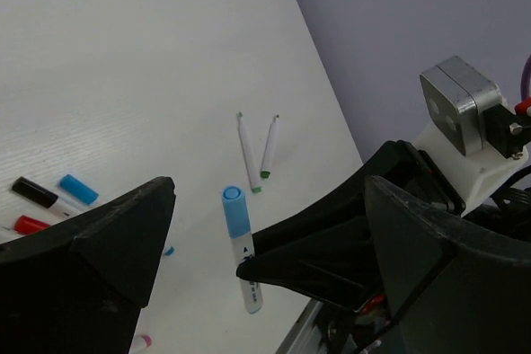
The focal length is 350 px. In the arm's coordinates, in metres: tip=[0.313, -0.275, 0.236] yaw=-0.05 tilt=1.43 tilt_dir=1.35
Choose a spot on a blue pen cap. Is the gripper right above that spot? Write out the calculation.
Blue pen cap: pixel (234, 203)
Where the gripper would land: (64, 246)
Gap right in the picture ≈ 0.018 m
Gap up in the picture ≈ 0.003 m
Picture right, in the arm's axes = (cos(yaw), sin(yaw)) = (cos(-0.05), sin(-0.05)) = (0.999, -0.050)
Picture up, in the arm's axes = (-sin(yaw), cos(yaw)) = (0.050, 0.999)
Move = gap right · picture right + gap up · picture up = 0.018 · (0.999, -0.050) + 0.003 · (0.050, 0.999) = (0.018, 0.002) m
Target = tip + move = (0.313, -0.275) + (0.018, 0.002) = (0.331, -0.273) m
Distance to move = √(0.018² + 0.002²) = 0.018 m
Lined up (within 0.02 m)? 0.018 < 0.02, so yes
